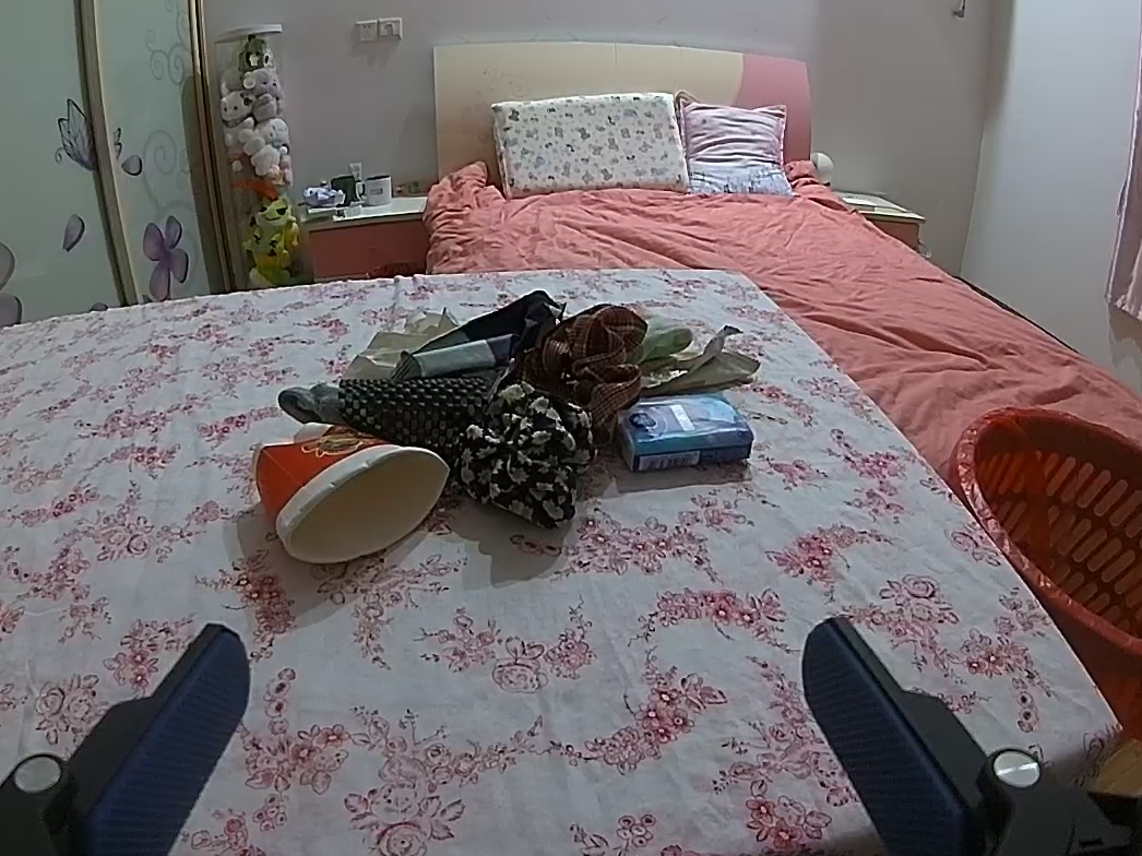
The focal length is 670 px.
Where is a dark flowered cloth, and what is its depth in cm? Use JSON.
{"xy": [523, 458], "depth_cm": 32.6}
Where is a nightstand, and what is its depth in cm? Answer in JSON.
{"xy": [371, 240], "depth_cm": 214.9}
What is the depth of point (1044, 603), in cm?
28.2
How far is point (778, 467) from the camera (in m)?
0.38
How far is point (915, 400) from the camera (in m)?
0.94
